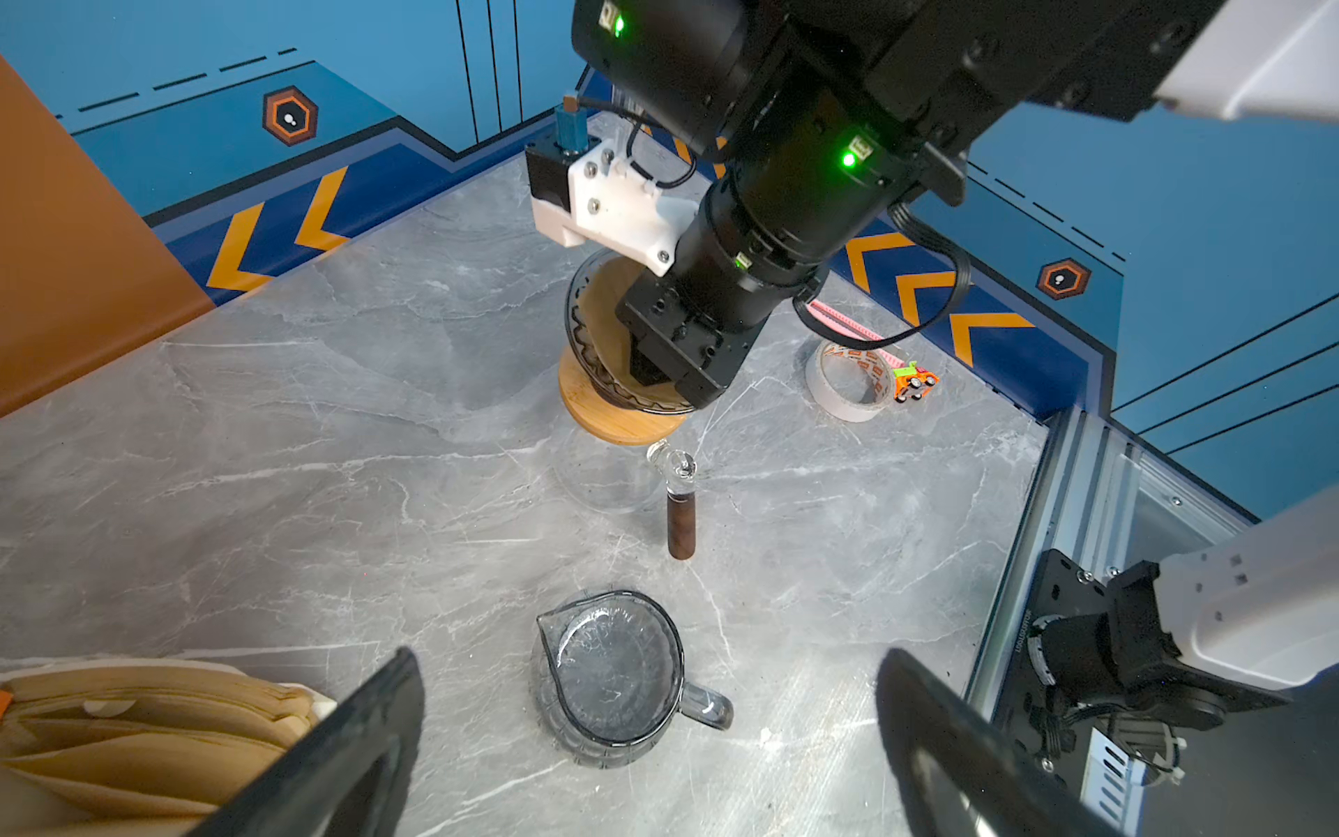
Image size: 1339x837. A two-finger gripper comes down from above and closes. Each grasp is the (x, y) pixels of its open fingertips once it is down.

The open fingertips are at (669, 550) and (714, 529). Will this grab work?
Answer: No

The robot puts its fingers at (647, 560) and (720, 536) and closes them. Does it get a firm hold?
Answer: No

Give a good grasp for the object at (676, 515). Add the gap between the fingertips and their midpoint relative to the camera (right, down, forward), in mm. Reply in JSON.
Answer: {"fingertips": [[654, 528], [702, 508]], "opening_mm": 42, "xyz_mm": [20, 77, 356]}

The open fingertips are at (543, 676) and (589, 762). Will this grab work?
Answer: No

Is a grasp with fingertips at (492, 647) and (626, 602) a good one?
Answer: No

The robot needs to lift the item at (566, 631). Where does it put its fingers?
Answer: [[600, 757], [604, 588]]

